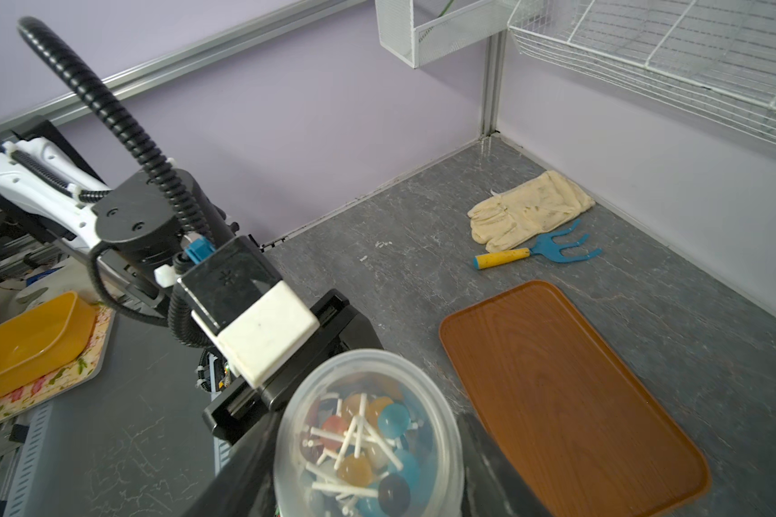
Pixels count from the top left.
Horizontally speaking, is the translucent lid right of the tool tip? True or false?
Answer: True.
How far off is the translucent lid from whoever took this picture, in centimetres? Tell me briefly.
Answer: The range from the camera to the translucent lid is 8.8 cm.
